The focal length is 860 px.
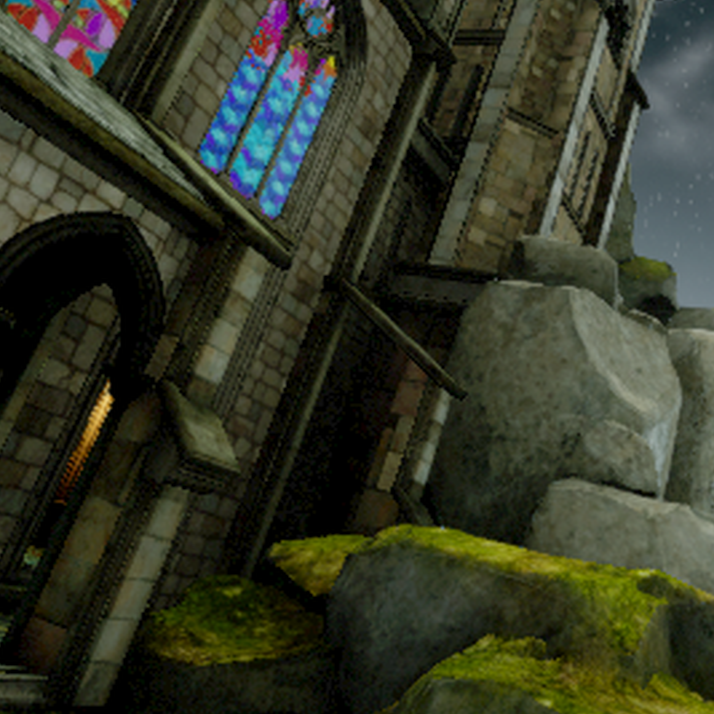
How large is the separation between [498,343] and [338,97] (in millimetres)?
6284

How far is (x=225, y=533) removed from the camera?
17486 millimetres

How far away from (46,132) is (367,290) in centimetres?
1132

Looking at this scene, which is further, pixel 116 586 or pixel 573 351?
pixel 573 351

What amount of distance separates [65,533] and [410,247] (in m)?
12.4

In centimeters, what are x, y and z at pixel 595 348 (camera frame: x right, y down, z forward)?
(503, -18, 1750)

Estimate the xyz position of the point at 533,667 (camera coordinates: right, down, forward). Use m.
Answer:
(1.79, 2.99, 8.62)

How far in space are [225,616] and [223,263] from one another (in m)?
4.70

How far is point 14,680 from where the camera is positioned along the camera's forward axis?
10.0m

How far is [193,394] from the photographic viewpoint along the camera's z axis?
11.2m

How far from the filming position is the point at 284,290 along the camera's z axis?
17.5 metres

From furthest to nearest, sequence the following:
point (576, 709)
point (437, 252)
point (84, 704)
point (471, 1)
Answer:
point (471, 1)
point (437, 252)
point (84, 704)
point (576, 709)

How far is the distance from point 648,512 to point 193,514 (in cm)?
810

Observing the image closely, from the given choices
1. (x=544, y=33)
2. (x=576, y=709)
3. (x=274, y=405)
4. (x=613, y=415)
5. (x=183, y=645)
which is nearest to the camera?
(x=576, y=709)

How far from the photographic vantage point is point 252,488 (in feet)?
57.8

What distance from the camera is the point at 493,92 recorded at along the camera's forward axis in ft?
71.3

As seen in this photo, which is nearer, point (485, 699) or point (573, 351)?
point (485, 699)

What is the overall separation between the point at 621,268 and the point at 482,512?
1392 cm

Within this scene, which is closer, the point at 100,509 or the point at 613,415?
the point at 100,509

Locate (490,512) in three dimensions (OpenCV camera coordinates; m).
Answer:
(2.70, 2.94, 16.94)

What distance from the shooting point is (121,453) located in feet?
36.3

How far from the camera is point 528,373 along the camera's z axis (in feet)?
57.4

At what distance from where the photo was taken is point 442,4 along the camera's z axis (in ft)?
65.2
